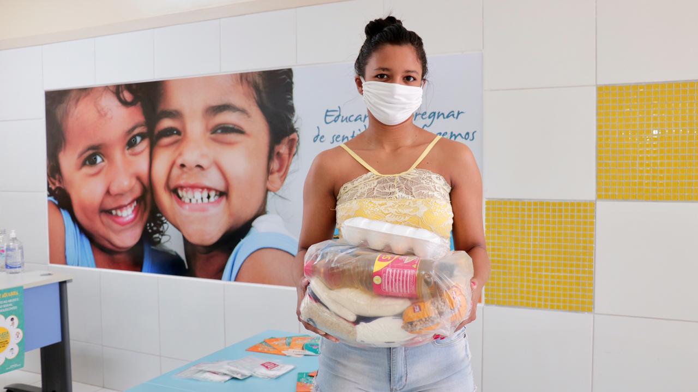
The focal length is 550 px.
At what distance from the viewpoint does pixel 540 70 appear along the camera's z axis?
2605 mm

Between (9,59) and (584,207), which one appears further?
(9,59)

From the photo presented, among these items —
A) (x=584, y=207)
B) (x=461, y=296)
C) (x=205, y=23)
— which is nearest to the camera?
(x=461, y=296)

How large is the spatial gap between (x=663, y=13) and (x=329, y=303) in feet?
7.28

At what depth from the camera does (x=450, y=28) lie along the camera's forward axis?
2771 millimetres

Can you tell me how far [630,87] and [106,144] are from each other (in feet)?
10.4

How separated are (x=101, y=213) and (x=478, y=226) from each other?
317 centimetres

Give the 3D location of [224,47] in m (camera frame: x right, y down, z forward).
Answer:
(-0.76, -0.91, 3.33)

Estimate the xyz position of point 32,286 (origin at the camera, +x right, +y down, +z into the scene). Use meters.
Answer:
(-1.77, 0.51, 3.05)

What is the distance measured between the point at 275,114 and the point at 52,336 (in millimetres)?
1850

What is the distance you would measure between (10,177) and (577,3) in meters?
4.03

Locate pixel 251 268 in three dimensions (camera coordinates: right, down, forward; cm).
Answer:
(-59, 44, 331)

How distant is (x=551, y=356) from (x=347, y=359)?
5.91 ft

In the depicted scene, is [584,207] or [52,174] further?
[52,174]

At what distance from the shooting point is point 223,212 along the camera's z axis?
3357mm

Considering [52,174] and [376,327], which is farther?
[52,174]

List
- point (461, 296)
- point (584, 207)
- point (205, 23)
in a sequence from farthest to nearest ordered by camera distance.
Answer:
point (205, 23) → point (584, 207) → point (461, 296)

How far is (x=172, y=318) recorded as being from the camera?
11.7 feet

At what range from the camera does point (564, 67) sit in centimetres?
257

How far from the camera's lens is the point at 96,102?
375 cm

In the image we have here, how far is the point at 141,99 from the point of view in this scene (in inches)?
141

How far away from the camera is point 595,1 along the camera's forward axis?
8.23 feet

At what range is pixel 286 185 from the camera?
10.5 feet
